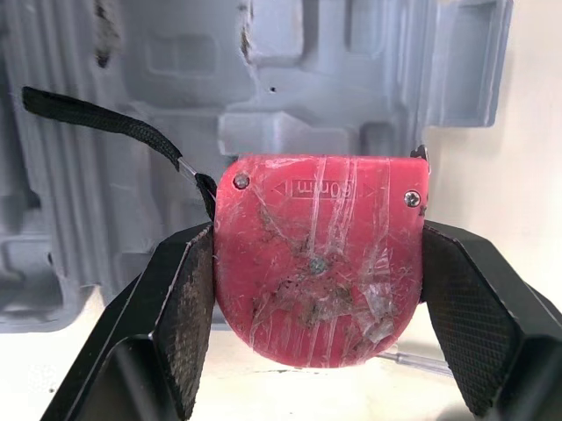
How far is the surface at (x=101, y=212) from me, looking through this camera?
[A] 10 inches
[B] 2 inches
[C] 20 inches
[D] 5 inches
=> [D]
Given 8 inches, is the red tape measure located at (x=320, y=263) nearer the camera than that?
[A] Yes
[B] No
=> [A]
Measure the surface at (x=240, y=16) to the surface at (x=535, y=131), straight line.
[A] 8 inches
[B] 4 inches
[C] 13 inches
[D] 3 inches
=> [B]
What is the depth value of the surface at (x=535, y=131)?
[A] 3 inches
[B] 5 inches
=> [B]
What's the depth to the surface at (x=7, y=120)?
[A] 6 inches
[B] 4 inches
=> [B]
